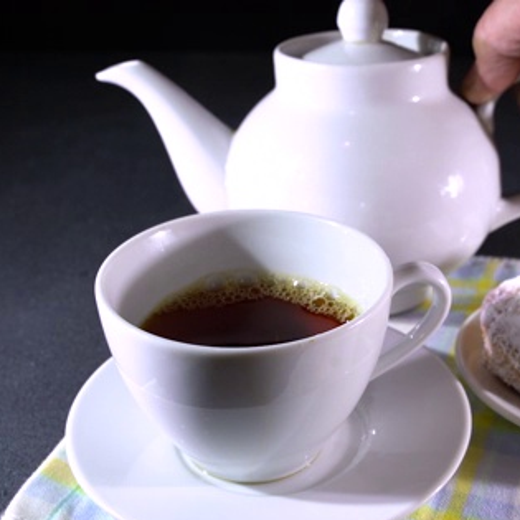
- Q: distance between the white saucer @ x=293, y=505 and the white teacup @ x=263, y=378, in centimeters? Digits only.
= 5.1
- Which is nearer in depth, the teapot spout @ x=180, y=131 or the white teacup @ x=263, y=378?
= white teacup
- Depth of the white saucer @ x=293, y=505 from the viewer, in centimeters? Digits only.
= 46.9
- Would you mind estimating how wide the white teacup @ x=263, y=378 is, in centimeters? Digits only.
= 9.5
